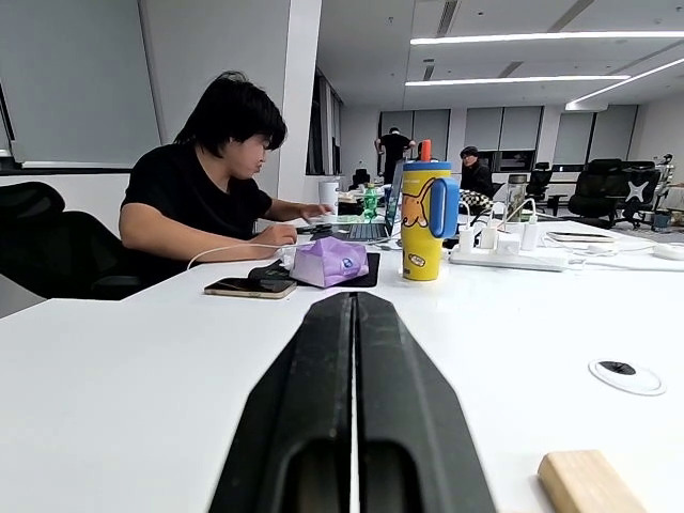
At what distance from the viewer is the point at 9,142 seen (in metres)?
1.34

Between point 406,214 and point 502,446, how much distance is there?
0.41m

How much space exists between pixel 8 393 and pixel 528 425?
447 millimetres

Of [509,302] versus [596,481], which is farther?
[509,302]

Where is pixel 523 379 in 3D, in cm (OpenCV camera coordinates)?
(16.1, 9.3, 30.1)

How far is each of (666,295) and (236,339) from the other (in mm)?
637

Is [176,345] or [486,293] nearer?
[176,345]

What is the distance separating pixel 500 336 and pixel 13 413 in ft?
1.56

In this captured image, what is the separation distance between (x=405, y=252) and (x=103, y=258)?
34.69 inches

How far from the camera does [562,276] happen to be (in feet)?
1.97

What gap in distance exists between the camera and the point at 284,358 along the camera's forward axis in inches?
2.67

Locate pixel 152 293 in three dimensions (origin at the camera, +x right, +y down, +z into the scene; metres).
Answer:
(-0.333, 0.023, 0.549)

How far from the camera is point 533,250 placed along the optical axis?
2.232 feet

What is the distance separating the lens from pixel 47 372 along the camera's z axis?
1.053 feet

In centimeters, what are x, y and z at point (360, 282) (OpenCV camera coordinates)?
(2.1, 0.6, 58.4)

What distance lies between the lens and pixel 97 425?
0.825ft

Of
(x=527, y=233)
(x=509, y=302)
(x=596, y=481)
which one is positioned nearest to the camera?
(x=596, y=481)

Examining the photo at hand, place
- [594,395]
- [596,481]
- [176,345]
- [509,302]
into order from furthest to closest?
[509,302] → [176,345] → [594,395] → [596,481]

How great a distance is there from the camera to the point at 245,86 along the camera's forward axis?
80.6cm

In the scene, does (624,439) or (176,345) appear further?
(176,345)

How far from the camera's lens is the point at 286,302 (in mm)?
498

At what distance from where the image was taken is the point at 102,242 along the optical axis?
0.94 meters
